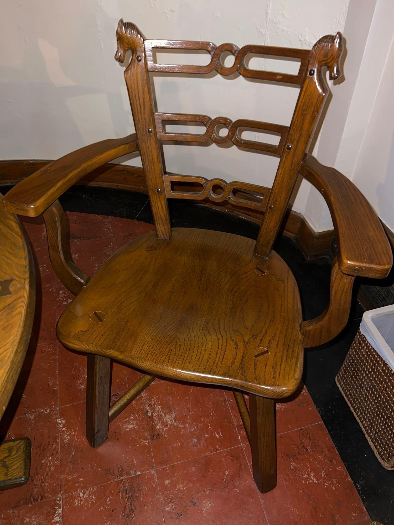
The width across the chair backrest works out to 0.470m.
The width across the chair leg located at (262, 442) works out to 0.058m.
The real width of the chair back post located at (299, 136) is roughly 0.050m.
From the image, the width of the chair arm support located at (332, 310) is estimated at 0.049m.
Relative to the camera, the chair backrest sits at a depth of 1.189m.
